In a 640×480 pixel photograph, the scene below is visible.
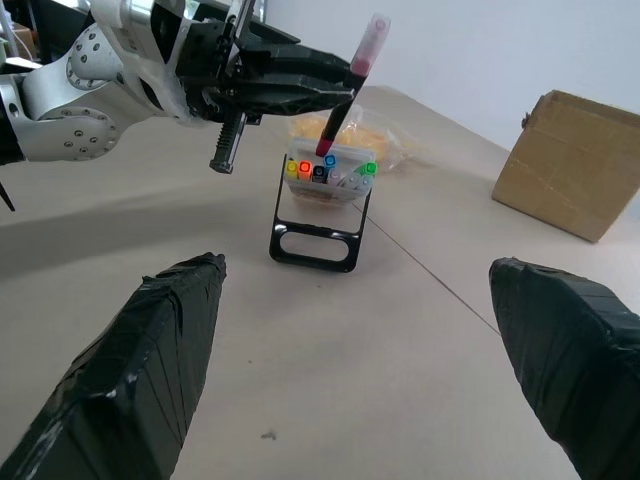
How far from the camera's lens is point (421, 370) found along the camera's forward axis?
27.6 cm

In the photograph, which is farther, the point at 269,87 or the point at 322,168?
the point at 322,168

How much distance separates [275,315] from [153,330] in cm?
23.6

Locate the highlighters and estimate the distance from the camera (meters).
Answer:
(331, 163), 0.307 meters

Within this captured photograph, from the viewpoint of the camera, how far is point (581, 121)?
41.5 cm

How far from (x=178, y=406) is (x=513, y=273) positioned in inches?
3.00

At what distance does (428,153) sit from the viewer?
58.7cm

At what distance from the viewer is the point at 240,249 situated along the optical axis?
34.9 centimetres

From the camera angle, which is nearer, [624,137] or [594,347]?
[594,347]

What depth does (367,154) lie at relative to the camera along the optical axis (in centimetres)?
31.5

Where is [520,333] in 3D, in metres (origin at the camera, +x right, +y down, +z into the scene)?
(0.045, 0.020, 0.086)

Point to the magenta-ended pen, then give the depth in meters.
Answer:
(340,114), 0.257 meters

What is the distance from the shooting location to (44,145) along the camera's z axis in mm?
279

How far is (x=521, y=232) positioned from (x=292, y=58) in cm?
35.5

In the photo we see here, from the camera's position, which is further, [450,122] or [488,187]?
[450,122]

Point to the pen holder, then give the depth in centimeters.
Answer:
(323, 208), 41.5 centimeters

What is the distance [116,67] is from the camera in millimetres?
254

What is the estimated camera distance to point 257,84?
0.226 metres

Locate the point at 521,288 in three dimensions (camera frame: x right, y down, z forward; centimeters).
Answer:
(4.5, 1.1, 8.6)
